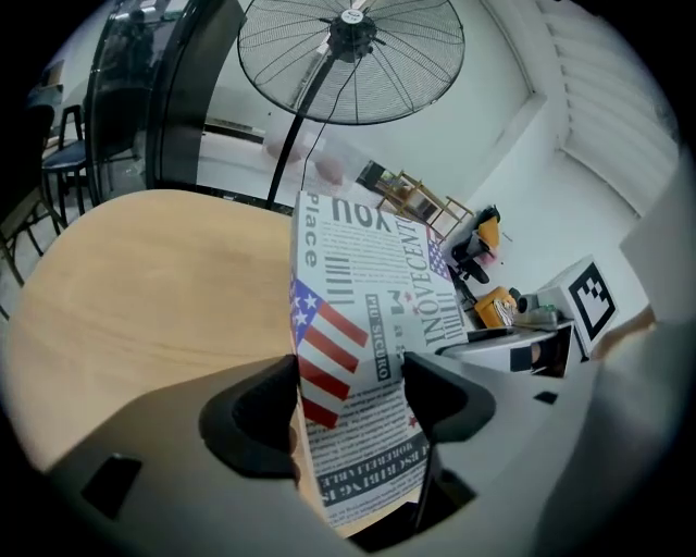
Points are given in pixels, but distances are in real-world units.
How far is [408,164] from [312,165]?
804mm

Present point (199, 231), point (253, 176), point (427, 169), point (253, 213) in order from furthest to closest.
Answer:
1. point (427, 169)
2. point (253, 176)
3. point (253, 213)
4. point (199, 231)

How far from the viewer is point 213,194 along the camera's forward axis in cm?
78.2

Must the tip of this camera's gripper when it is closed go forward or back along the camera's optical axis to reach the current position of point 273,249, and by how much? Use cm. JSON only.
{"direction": "forward", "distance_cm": 13.2}

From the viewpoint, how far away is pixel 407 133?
3.053 feet

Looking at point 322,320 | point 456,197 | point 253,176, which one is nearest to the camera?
point 322,320

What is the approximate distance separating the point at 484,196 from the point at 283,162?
1.877 meters

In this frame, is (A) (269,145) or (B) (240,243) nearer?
(B) (240,243)

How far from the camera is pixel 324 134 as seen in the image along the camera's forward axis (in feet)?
2.285

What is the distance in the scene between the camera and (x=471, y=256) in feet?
5.119

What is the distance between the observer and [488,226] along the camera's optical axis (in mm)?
1411

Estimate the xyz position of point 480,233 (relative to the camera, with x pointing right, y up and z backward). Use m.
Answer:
(1.364, 0.449, -1.407)

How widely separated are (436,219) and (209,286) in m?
1.749

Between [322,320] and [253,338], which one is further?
[253,338]

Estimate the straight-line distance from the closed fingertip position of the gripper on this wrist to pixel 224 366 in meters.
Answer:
0.124

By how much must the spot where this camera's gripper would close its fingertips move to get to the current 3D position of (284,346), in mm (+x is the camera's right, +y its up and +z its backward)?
(-77, -22, -50)

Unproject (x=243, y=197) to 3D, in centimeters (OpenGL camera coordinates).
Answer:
(-67.6, 50.4, -87.6)

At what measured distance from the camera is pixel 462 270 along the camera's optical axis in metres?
1.855

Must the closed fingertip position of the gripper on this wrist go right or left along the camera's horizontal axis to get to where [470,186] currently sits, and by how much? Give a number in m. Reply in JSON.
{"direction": "right", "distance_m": 1.203}

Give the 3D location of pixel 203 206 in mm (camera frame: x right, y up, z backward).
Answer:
(-253, 123, -216)

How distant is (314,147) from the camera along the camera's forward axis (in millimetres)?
740

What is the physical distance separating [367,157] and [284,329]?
3.294 ft

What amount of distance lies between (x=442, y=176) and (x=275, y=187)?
143.9 cm

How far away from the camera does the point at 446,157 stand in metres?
1.110

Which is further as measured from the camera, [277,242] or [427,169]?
[427,169]

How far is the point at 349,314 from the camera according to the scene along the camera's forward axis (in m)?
0.092

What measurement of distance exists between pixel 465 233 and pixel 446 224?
14.07 inches
